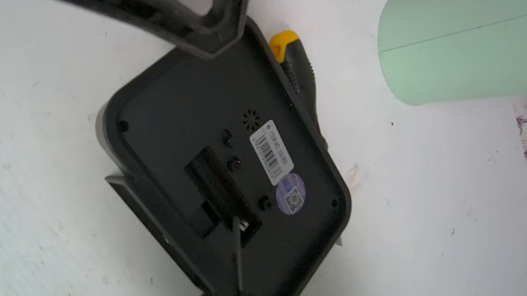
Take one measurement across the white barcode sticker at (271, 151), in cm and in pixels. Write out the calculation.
Physical size ≈ 3.1 cm
Edge pixels: (260, 127), (283, 176)
Size in the image = √((283 - 260)² + (176 - 127)²) = 54 px
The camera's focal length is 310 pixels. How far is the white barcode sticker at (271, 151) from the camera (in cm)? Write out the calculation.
Depth = focal length × physical size / size in the image = 310 × 3.1 / 54 = 17.8 cm
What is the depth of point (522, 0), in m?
0.20
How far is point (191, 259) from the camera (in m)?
0.15
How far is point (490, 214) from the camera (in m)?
0.40
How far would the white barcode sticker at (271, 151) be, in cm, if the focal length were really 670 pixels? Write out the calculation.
Depth = focal length × physical size / size in the image = 670 × 3.1 / 54 = 38.5 cm
